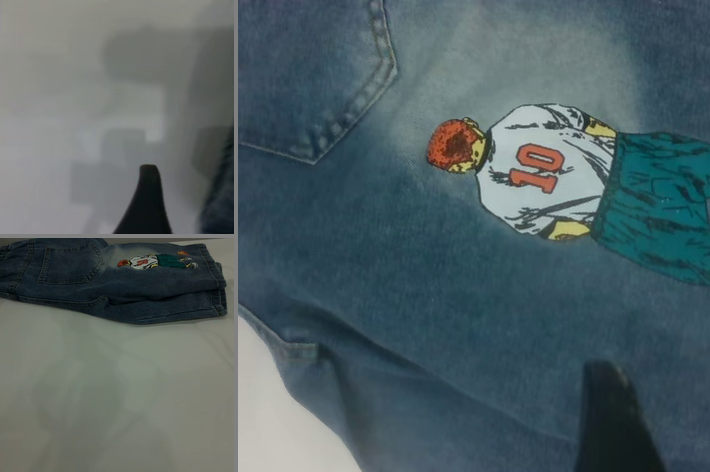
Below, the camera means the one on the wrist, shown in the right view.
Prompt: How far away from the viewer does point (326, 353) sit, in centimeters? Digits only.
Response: 27.2

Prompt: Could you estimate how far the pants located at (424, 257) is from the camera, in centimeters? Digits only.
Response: 26.6

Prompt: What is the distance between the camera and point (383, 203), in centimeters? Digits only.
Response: 27.4

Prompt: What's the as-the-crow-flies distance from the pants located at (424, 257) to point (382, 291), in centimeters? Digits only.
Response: 2.4

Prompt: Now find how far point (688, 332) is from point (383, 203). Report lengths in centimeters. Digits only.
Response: 14.4

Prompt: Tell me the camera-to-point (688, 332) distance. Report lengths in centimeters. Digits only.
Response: 24.5

